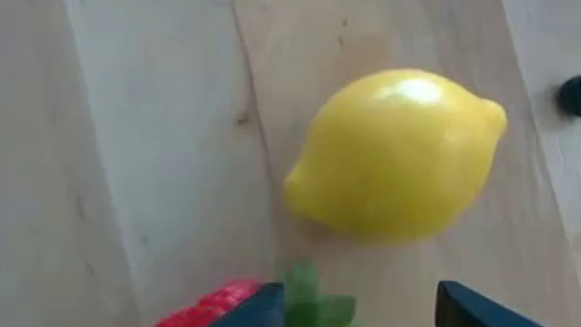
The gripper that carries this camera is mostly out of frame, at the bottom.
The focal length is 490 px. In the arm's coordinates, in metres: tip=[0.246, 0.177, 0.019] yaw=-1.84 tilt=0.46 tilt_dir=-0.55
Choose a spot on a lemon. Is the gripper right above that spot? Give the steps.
Lemon: at (394, 150)
Spot straight below the gripper: (344, 300)
Gap right in the image ≈ 0.005 m
Gap up in the image ≈ 0.037 m
Image right, in the arm's axes = (cos(yaw), sin(yaw)) = (cos(-1.84), sin(-1.84)) = (-0.266, -0.964)
Image up, in the arm's axes = (-sin(yaw), cos(yaw)) = (0.964, -0.266)
Move = gap right × image right + gap up × image up = 0.005 × (-0.266, -0.964) + 0.037 × (0.964, -0.266) = (0.034, -0.015) m
Goal = tip + move = (0.246, 0.177) + (0.034, -0.015) = (0.280, 0.162) m
Distance to move = √(0.034² + (-0.015)²) = 0.037 m
Lined up (within 0.02 m)? 0.037 ≥ 0.02, so no
